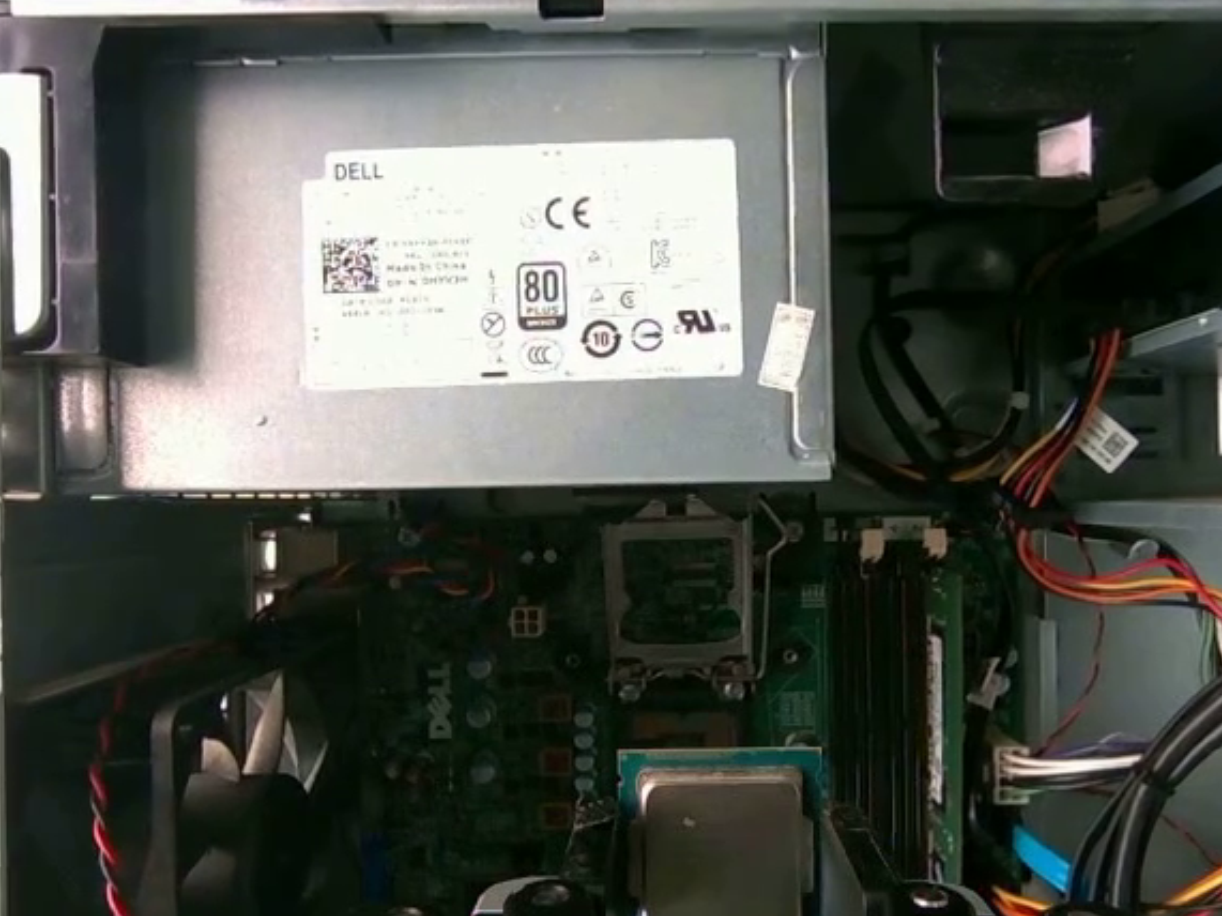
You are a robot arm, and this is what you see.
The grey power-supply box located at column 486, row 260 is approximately 0.080 m in width.
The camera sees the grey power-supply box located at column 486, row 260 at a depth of 0.151 m.
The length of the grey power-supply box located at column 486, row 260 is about 0.122 m.
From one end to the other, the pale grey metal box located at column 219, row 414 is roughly 0.122 m.
